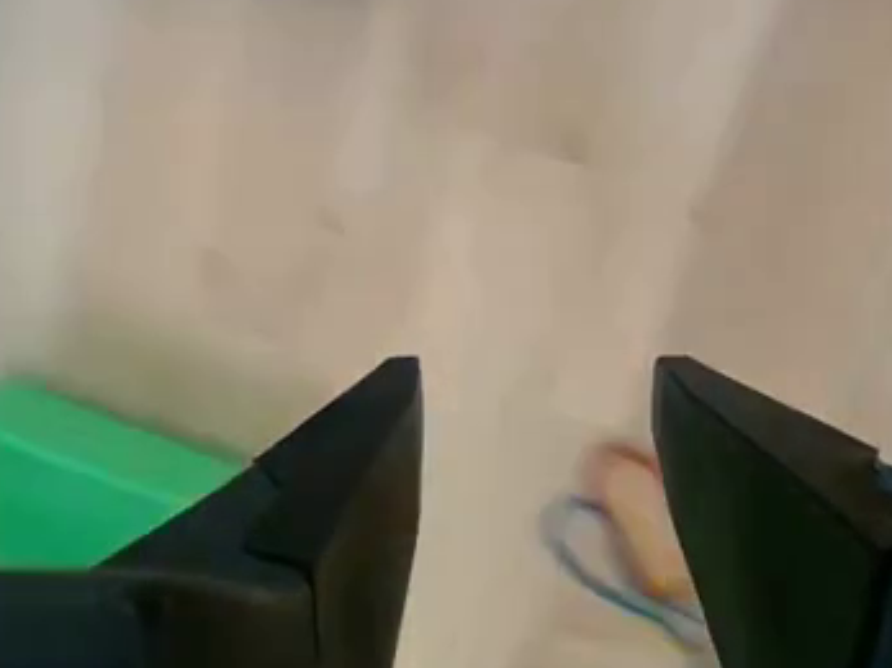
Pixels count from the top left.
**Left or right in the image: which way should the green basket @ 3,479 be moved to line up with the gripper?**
right

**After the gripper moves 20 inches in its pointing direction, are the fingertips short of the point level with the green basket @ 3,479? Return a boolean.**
False

